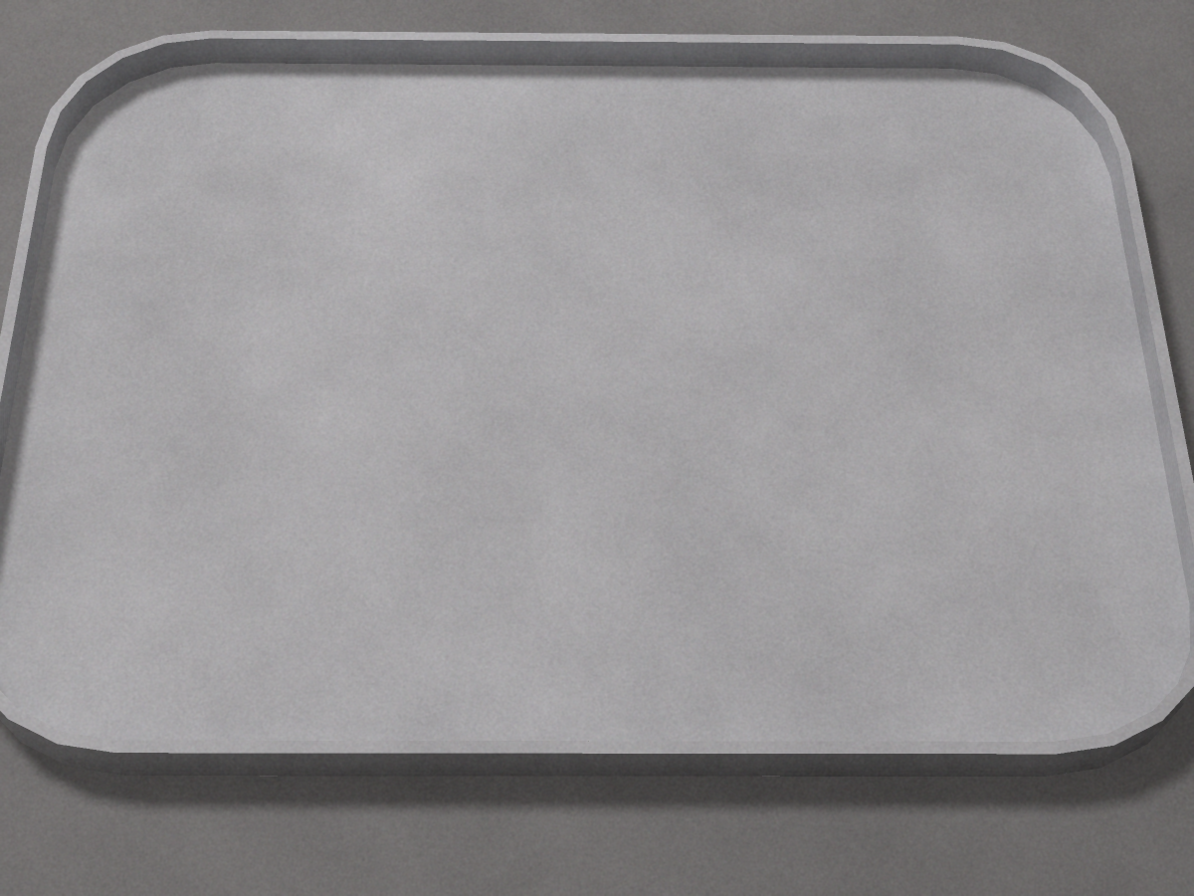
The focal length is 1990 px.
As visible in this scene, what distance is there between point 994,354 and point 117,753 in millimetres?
235

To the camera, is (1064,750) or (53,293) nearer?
(1064,750)

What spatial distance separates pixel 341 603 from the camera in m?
0.463

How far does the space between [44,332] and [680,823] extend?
20.4 centimetres

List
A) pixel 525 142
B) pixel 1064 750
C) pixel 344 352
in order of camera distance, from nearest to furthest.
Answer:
pixel 1064 750 < pixel 344 352 < pixel 525 142

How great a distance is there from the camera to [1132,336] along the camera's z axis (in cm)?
50.8

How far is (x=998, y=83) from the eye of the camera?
553 millimetres

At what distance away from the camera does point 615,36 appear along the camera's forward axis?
0.546 meters

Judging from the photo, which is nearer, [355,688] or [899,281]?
[355,688]

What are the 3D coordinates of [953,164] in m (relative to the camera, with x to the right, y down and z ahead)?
(0.096, -0.076, 0.537)

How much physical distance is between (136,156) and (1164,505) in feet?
0.921

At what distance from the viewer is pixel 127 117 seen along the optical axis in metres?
0.540

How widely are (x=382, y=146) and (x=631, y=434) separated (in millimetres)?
113

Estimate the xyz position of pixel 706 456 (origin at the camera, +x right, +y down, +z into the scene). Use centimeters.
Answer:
(2.7, 0.2, 48.6)

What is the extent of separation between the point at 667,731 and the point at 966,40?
0.721ft

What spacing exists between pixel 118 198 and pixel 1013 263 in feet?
0.772

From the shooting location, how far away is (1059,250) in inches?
20.55

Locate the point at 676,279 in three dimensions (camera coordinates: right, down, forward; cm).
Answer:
(2.0, -4.4, 51.5)

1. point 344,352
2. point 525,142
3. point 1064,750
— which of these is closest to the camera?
point 1064,750

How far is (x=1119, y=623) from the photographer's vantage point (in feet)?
1.522

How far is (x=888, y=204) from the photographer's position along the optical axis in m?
0.529

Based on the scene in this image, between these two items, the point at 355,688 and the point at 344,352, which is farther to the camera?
the point at 344,352

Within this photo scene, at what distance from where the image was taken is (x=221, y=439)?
0.486 m
